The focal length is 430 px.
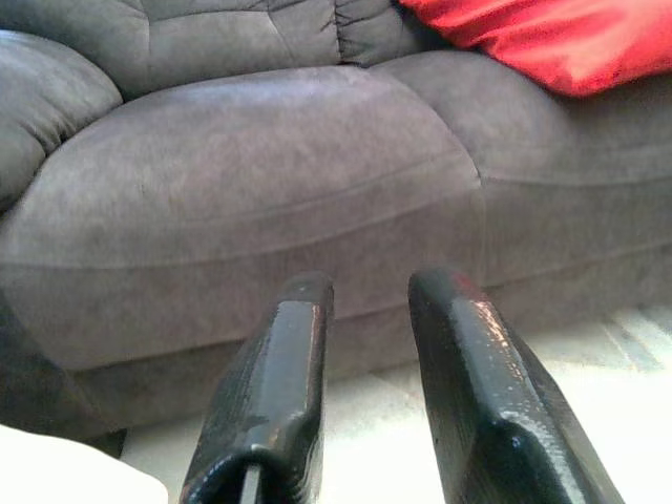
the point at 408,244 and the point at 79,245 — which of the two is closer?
the point at 79,245

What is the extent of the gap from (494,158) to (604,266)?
9.56 inches

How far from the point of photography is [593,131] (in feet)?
1.63

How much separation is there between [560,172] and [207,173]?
39.6cm

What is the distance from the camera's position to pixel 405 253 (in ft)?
1.59

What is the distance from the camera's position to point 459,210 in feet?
1.57

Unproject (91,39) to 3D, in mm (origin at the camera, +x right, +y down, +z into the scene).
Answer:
(-435, -362, 756)

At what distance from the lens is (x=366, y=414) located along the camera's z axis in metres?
0.65

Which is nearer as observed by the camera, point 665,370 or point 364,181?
point 364,181

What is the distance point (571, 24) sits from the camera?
511mm

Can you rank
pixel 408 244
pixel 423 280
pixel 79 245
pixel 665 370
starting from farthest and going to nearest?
1. pixel 665 370
2. pixel 408 244
3. pixel 79 245
4. pixel 423 280

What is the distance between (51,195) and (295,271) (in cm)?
25.5

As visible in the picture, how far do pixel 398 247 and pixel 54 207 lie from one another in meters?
0.36

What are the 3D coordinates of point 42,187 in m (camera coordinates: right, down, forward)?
(-0.296, -0.055, 0.427)

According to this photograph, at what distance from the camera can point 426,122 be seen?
20.23 inches

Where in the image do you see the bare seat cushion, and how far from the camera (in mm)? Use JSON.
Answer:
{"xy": [253, 168], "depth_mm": 444}

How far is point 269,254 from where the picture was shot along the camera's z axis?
44.8cm

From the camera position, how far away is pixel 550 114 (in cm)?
50.6
